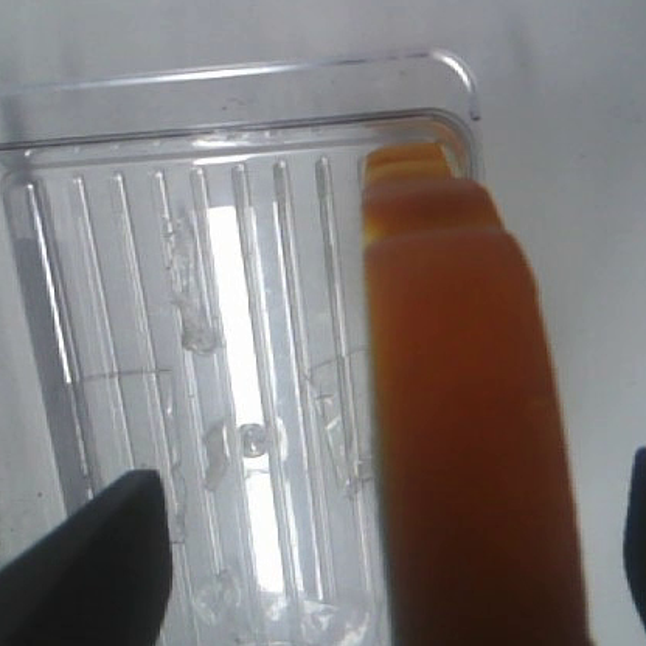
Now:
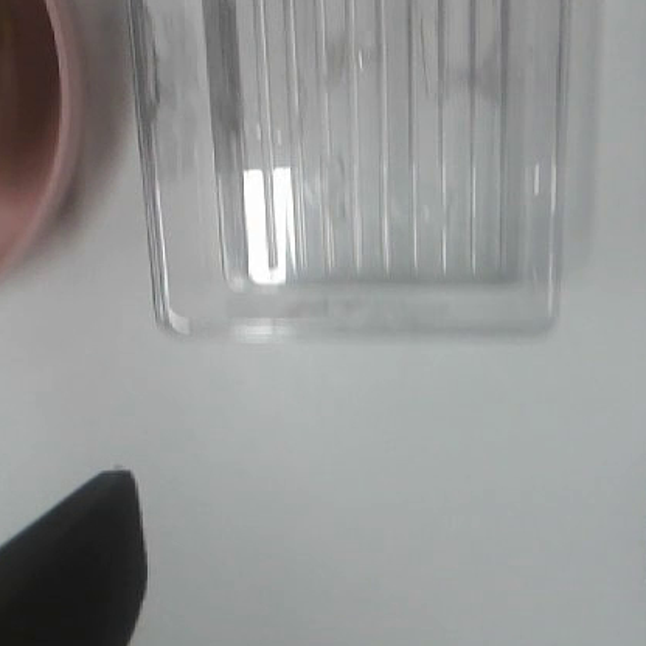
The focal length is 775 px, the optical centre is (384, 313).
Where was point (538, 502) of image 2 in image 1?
out of view
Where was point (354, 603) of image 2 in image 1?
out of view
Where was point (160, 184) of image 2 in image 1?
hidden
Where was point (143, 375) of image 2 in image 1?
out of view
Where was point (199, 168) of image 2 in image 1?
hidden
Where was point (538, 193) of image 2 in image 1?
hidden
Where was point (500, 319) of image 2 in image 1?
out of view
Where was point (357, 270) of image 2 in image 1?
out of view
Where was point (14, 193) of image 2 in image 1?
out of view
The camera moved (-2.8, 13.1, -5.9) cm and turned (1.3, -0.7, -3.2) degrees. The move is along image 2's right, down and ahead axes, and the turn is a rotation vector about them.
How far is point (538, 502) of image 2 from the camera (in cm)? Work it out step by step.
Same point in image 1: out of view, so can't triangulate
Estimated depth ≈ 30.4 cm
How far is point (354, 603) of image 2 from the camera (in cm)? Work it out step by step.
Same point in image 1: out of view, so can't triangulate
Estimated depth ≈ 32.4 cm
